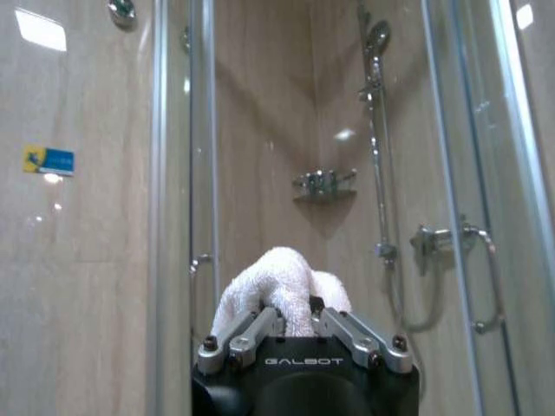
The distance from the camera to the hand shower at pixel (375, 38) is 49.4 inches.
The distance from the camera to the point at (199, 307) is 25.2 inches.
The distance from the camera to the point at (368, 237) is 50.1 inches.
